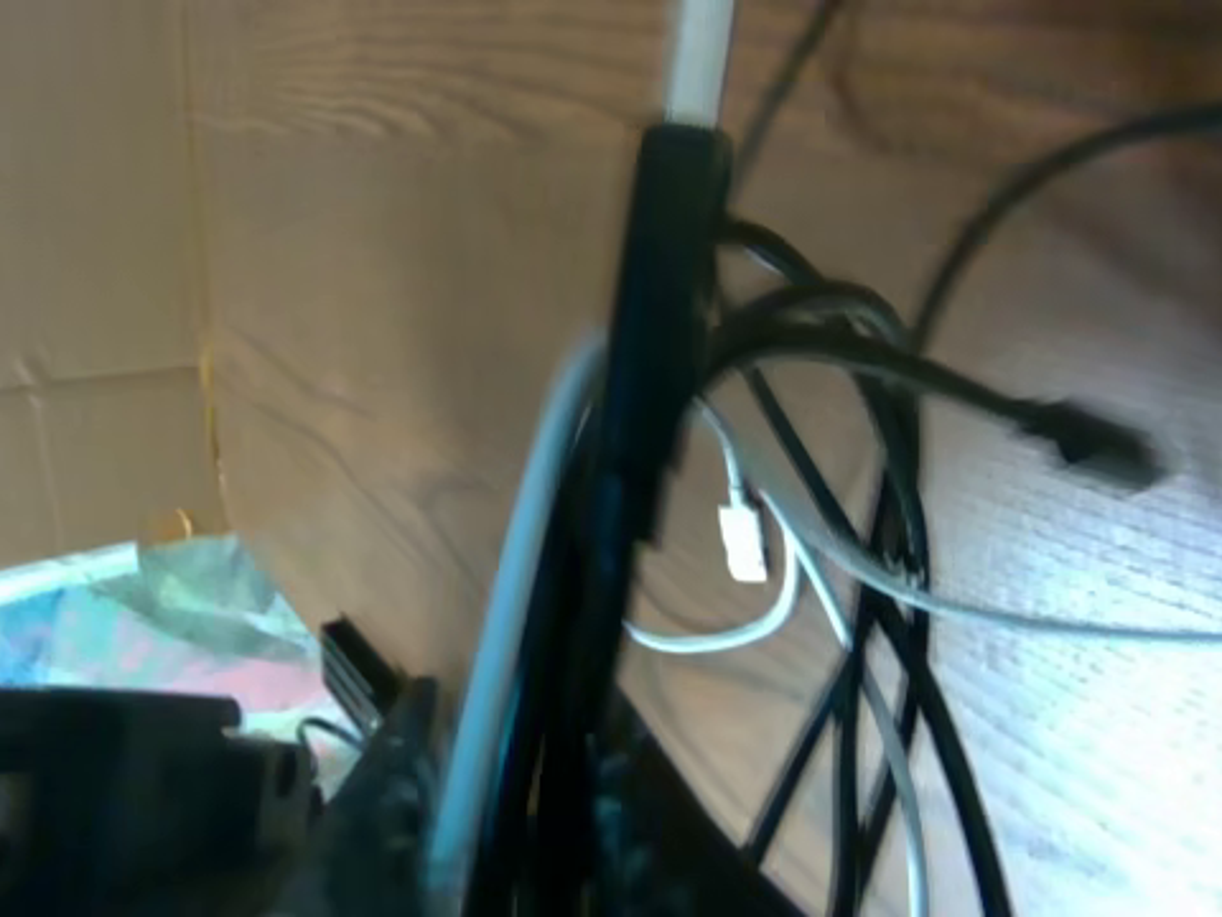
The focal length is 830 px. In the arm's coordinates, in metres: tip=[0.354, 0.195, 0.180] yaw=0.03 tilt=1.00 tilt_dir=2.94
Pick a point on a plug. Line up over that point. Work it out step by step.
Plug: at (1106, 449)
Going straight down, the gripper lands at: (1155, 501)
Error right in the picture ≈ -0.012 m
Error up in the picture ≈ 0.010 m
Picture right, in the arm's axes = (cos(yaw), sin(yaw)) = (cos(0.03), sin(0.03)) = (1.000, 0.030)
Picture up, in the arm's axes = (-sin(yaw), cos(yaw)) = (-0.030, 1.000)
Move = error right × picture right + error up × picture up = -0.012 × (1.000, 0.030) + 0.010 × (-0.030, 1.000) = (-0.012, 0.010) m
Target = tip + move = (0.354, 0.195) + (-0.012, 0.010) = (0.342, 0.205) m
Distance to move = √((-0.012)² + 0.010²) = 0.016 m
Already lined up (within 0.02 m)? 0.016 < 0.02, so yes
